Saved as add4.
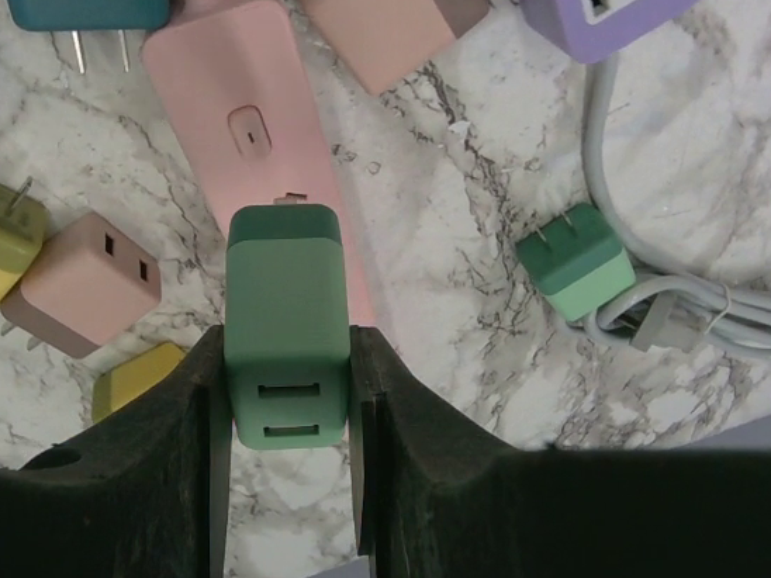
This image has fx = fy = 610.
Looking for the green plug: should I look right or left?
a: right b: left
a

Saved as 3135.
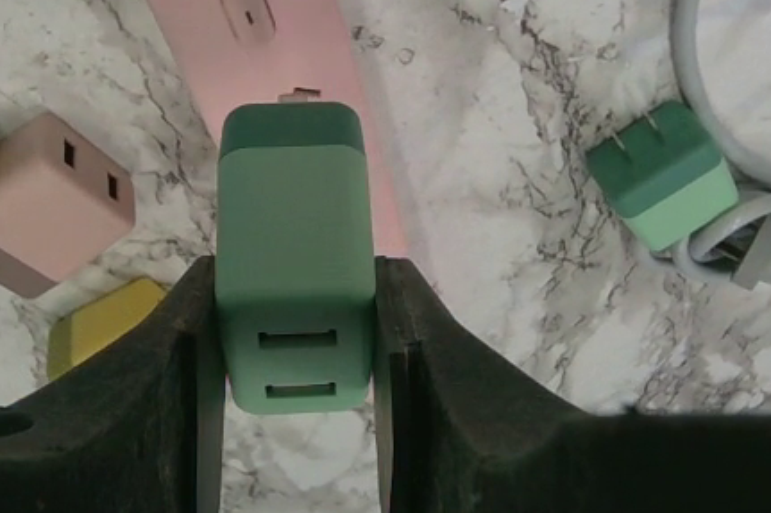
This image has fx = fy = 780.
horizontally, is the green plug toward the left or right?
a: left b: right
b

